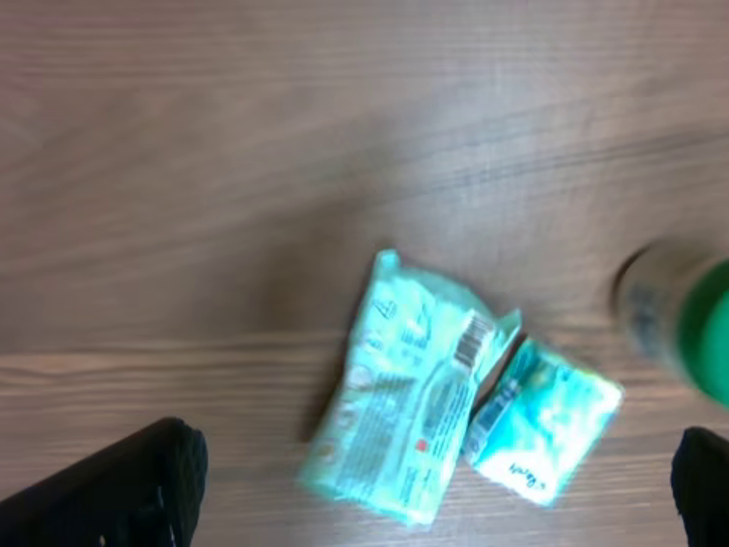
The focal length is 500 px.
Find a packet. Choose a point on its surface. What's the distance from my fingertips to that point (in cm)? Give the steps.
Where the fingertips would meet: at (428, 449), depth ≈ 9.5 cm
Packet: at (429, 339), depth ≈ 24.4 cm
Forward = object depth - fingertip depth = 24.4 - 9.5 = 14.9 cm
Right of the fingertips ≈ -0.1 cm
Down from the fingertips ≈ -0.2 cm
Distance = √(forward² + right² + down²) = √(14.9² + (-0.1)² + (-0.2)²) = 14.9 cm
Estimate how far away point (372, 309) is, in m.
0.241
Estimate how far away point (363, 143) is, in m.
0.250
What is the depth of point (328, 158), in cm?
25.0
